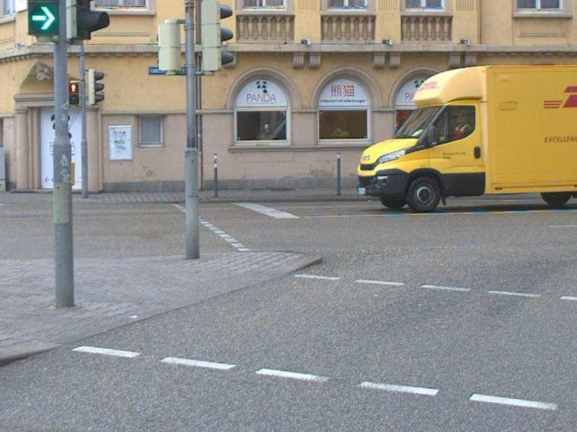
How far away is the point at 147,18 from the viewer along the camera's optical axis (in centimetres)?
2771

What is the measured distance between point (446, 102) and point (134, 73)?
9938 mm

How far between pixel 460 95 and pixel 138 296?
12.9 metres

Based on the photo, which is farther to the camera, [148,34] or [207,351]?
[148,34]

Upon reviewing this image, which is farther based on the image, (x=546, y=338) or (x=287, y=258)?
(x=287, y=258)

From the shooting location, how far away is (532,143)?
21.5 metres

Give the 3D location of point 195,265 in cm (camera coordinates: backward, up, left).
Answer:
(-1188, -53, 105)

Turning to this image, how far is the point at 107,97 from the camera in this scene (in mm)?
27703

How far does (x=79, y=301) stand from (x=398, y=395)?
3720 mm

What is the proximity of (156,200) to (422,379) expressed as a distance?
1933 cm

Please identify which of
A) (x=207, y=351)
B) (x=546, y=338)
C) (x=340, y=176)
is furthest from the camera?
(x=340, y=176)

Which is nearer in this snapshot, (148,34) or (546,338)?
(546,338)

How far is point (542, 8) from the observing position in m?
30.3

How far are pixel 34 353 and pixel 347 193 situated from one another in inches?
789

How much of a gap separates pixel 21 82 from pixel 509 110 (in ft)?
45.0

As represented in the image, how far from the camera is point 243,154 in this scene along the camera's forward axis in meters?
28.6

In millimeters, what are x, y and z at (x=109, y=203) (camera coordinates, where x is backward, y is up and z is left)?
(-24776, 269, 4249)

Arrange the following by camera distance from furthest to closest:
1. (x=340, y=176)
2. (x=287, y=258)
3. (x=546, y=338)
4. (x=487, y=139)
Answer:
(x=340, y=176) > (x=487, y=139) > (x=287, y=258) > (x=546, y=338)

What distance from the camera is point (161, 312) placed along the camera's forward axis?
8.97m

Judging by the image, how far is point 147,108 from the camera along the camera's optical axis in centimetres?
2793

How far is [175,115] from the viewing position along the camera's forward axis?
1105 inches

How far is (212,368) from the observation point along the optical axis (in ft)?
23.3

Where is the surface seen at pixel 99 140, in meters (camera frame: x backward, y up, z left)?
(-27.79, 1.92, 5.04)
